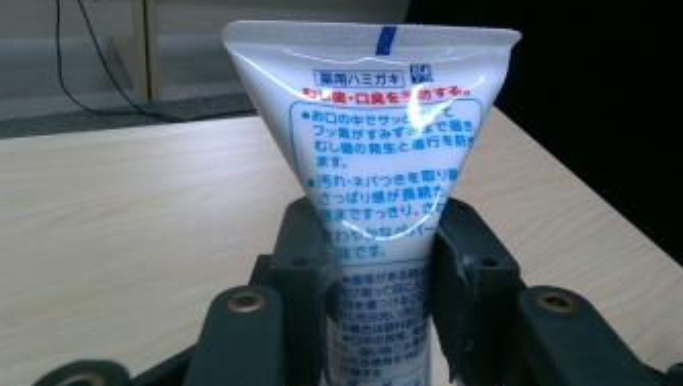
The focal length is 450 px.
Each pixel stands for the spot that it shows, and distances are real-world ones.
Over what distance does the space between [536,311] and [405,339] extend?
0.029 meters

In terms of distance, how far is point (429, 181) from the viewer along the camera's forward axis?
3.48 inches

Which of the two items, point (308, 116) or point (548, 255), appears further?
point (548, 255)

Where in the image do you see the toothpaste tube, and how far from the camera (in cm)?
(376,111), 8.7 cm

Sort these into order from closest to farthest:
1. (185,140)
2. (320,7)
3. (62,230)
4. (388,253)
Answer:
1. (388,253)
2. (62,230)
3. (185,140)
4. (320,7)

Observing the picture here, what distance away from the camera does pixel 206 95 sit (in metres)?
1.623

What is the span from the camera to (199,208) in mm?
379

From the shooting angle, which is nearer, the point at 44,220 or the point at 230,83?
the point at 44,220

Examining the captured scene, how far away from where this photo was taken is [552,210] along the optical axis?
0.496 metres

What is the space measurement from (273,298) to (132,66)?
5.003 ft

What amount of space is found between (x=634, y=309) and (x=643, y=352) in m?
0.048

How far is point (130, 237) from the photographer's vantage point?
34.1 cm

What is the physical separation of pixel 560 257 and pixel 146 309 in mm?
380

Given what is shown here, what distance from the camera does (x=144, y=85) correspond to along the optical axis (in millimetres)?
1449

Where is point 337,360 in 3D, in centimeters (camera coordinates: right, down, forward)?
(-0.1, 3.4, 9.1)

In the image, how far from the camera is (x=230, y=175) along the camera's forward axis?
417 millimetres

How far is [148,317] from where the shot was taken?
0.978ft

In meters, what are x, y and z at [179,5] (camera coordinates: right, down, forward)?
(-0.480, -0.555, 1.318)
